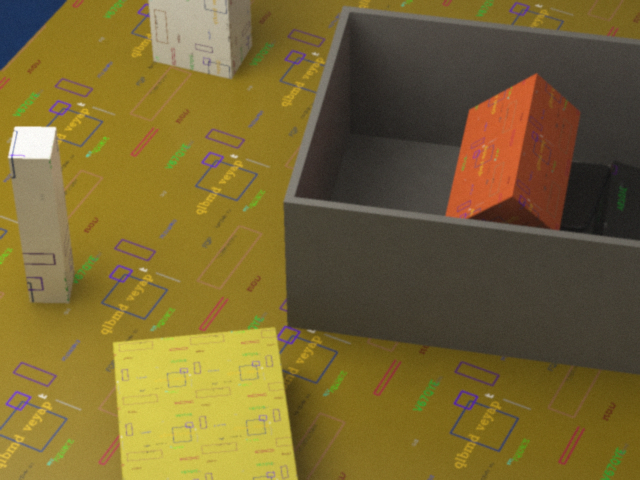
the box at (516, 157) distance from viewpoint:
2.07 m.
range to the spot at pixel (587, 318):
2.07 m.
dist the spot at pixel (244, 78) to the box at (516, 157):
0.46 m.
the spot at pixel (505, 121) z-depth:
2.13 m.
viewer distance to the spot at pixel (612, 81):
2.24 m.
